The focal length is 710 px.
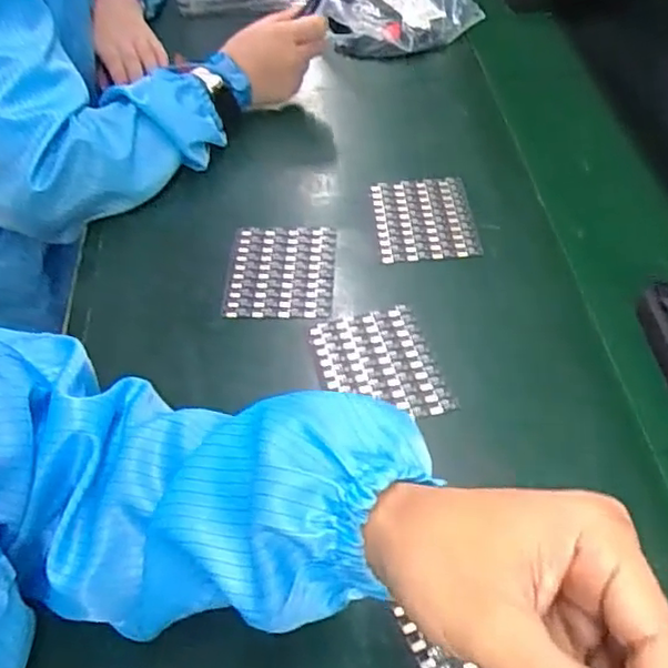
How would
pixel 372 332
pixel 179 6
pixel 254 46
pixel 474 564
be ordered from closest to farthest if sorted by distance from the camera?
pixel 474 564 → pixel 372 332 → pixel 254 46 → pixel 179 6

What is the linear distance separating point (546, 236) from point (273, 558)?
40.4cm

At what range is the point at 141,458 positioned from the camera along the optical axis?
340mm

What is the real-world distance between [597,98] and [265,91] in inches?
13.76

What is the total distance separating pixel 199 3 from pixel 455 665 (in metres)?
0.801

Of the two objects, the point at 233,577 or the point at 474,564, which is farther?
the point at 233,577

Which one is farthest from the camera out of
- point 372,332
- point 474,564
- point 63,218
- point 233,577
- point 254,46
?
point 254,46

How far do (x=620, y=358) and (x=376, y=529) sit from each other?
12.43 inches

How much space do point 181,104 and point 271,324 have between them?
237 millimetres

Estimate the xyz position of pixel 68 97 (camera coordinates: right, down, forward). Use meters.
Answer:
(-0.220, -0.196, 0.591)

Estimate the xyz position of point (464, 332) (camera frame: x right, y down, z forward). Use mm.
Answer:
(97, -1, 533)

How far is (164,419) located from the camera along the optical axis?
348 millimetres

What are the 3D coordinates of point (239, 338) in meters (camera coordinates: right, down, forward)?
(-0.070, 0.004, 0.525)

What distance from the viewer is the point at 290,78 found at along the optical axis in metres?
0.713

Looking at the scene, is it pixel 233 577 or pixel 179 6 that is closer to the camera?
pixel 233 577

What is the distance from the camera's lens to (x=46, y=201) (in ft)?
1.952

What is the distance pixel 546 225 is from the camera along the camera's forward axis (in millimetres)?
600

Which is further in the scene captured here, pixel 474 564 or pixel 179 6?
pixel 179 6

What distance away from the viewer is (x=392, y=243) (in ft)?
1.916

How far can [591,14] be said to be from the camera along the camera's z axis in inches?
32.88

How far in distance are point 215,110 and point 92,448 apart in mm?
422

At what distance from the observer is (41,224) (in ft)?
1.999

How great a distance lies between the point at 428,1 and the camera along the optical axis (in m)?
0.808
